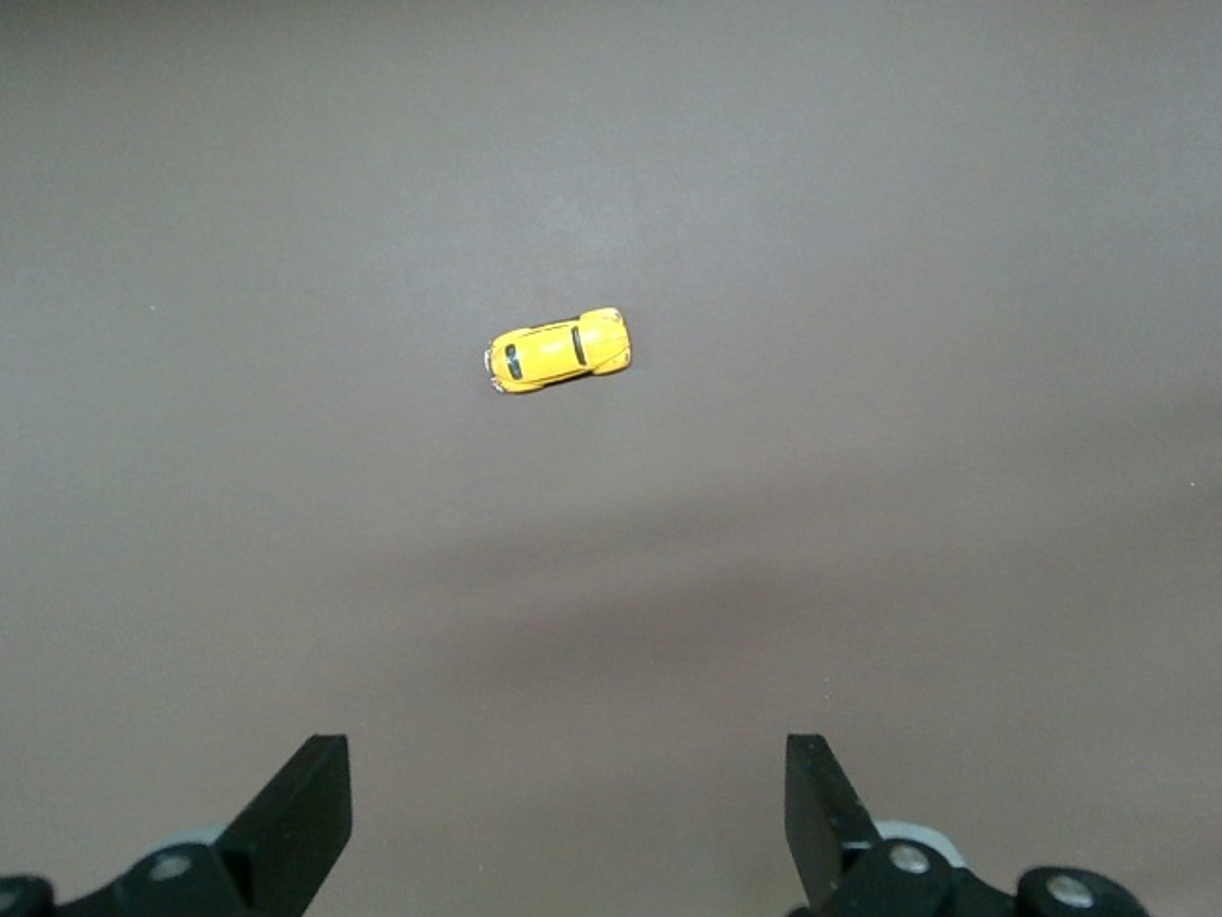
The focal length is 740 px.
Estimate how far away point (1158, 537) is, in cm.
60.9
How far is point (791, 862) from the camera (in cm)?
64.9
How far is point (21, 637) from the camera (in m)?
0.604
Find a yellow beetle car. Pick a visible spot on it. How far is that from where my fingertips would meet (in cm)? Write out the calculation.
Where the fingertips would meet: pixel (570, 746), depth ≈ 16.4 cm
Yellow beetle car: pixel (556, 352), depth ≈ 55.4 cm
Ahead = object depth - fingertip depth = 55.4 - 16.4 = 39.0 cm
Right of the fingertips ≈ -3.5 cm
Down from the fingertips ≈ -14.8 cm
Distance = sqrt(ahead^2 + right^2 + down^2) = sqrt(39.0^2 + (-3.5)^2 + (-14.8)^2) = 41.9 cm
